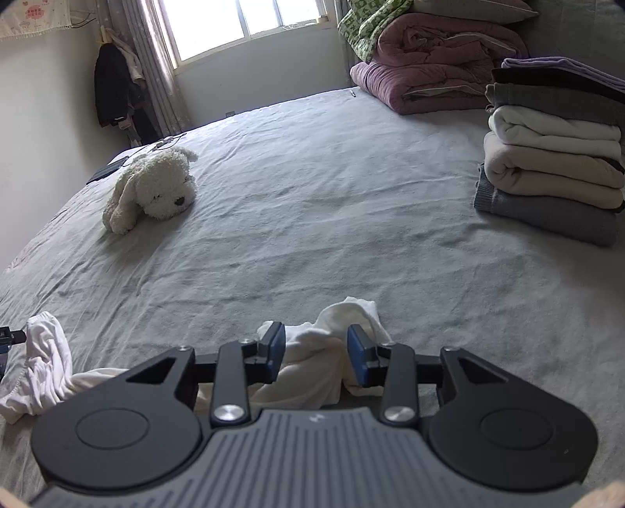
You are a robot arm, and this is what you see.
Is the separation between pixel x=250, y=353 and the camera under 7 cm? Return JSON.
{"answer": false}
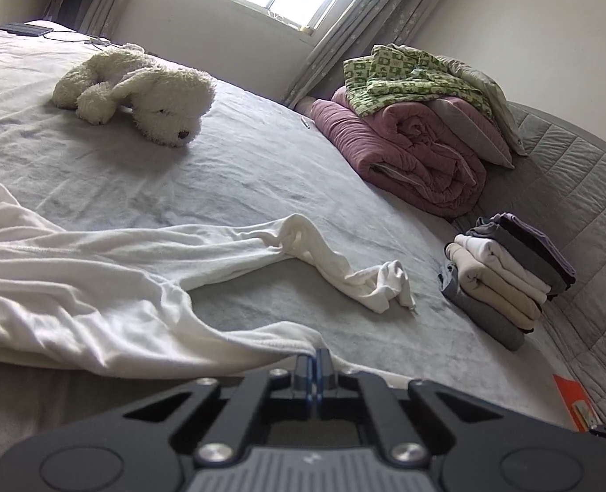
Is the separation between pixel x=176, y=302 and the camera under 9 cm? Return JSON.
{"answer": false}
